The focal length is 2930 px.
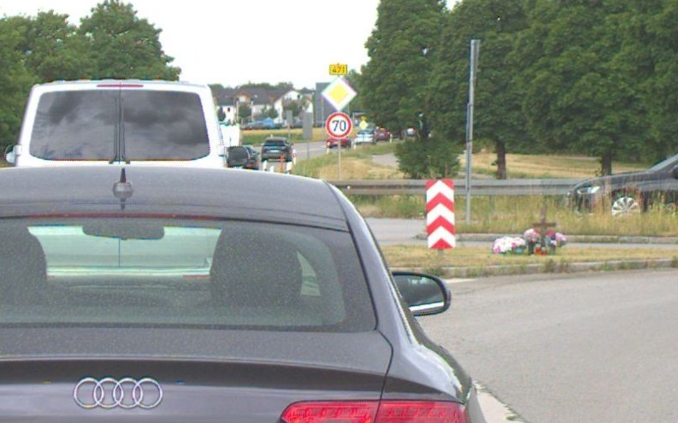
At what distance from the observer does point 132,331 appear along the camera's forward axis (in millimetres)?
6467

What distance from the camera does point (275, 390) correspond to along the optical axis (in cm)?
611

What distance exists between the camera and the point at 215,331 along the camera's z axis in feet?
21.8

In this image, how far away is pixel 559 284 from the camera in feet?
97.5

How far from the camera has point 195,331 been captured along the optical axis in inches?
261
